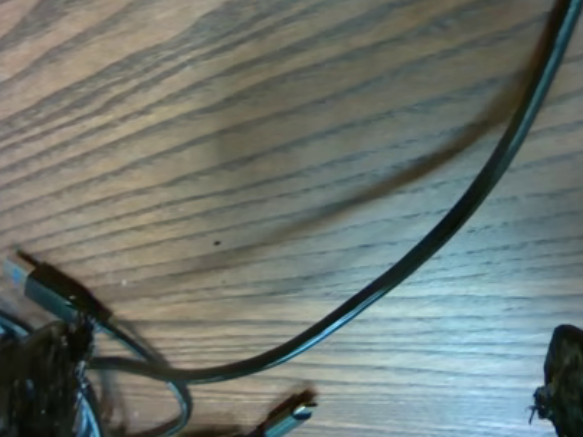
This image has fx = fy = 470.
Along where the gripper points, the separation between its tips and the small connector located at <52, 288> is 81 mm.
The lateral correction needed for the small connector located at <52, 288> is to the left.
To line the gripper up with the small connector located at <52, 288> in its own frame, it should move 111 mm left and 50 mm down.
